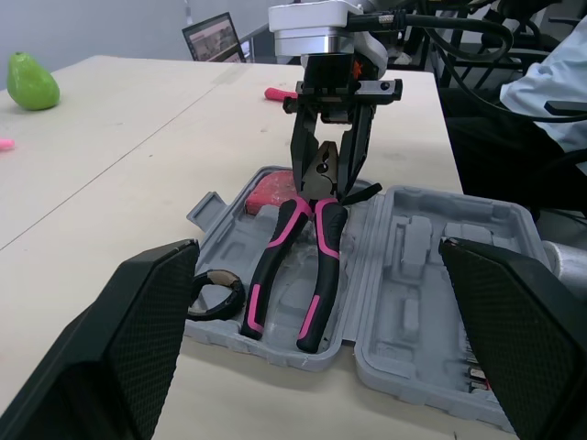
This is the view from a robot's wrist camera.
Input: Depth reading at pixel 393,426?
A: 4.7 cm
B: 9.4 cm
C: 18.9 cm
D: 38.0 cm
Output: C
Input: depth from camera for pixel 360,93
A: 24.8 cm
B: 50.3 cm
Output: A
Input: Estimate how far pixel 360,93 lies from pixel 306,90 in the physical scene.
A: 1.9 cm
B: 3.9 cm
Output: B
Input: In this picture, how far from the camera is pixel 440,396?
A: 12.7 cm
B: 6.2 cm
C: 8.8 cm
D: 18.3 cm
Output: D
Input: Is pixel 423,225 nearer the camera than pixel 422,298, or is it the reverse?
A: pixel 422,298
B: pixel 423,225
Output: A
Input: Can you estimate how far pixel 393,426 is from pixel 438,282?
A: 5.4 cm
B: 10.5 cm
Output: B
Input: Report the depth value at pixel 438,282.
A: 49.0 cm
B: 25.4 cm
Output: B
